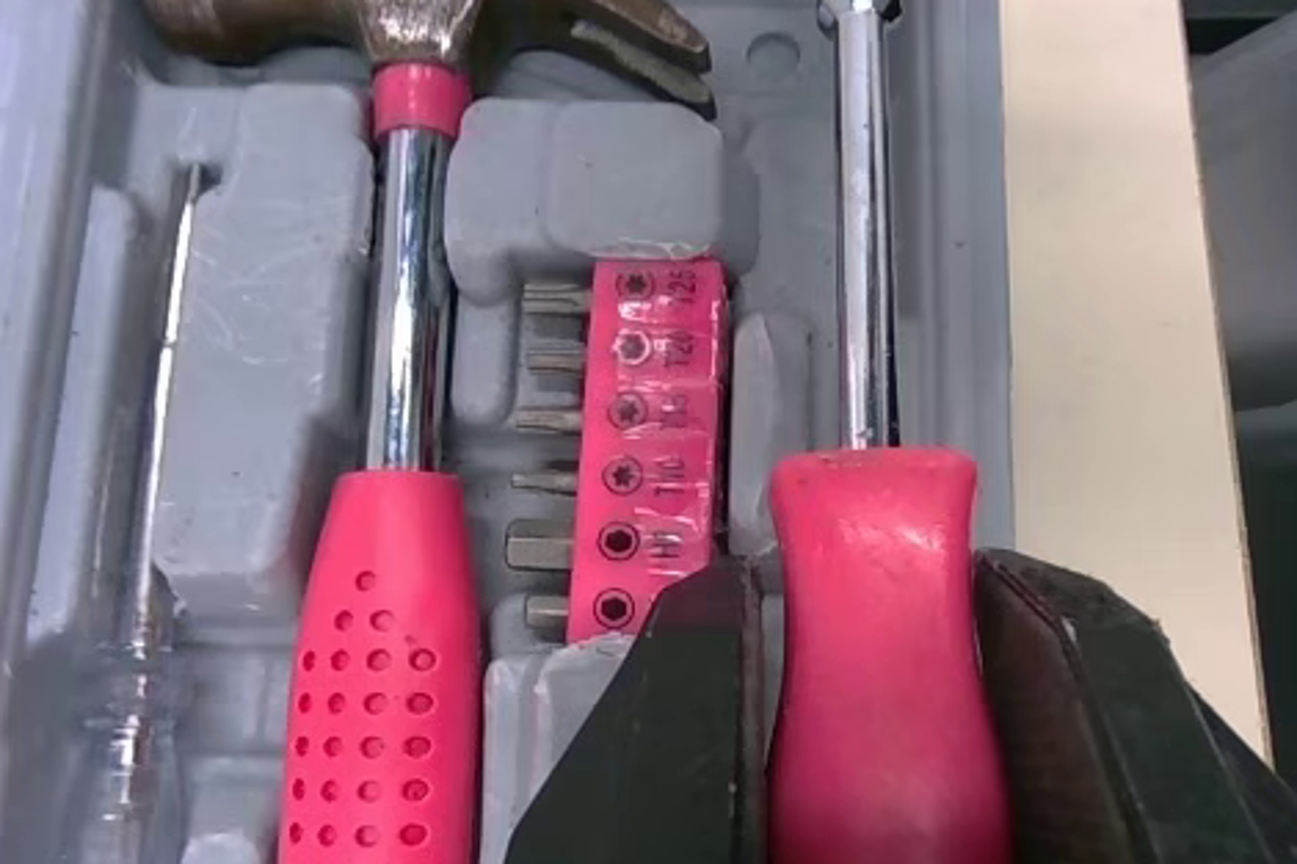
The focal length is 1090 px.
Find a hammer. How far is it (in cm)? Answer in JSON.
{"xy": [398, 376], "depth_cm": 13.0}
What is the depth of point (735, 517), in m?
0.127
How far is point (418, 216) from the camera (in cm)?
13.4
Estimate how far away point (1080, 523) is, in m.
0.143
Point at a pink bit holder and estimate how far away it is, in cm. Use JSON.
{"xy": [641, 445], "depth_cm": 12.8}
